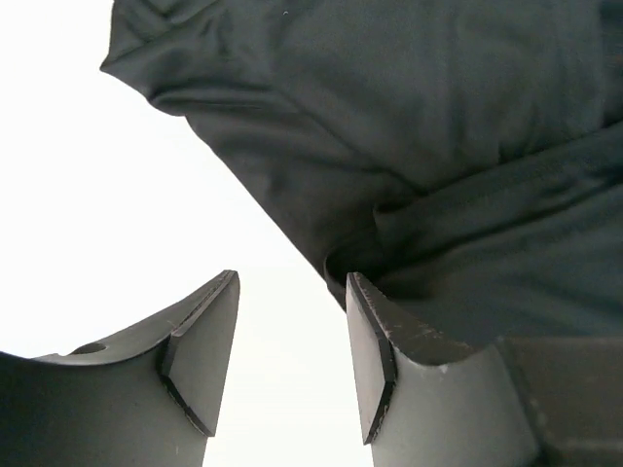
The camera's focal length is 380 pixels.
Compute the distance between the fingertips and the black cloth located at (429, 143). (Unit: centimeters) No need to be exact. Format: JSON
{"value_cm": 12}
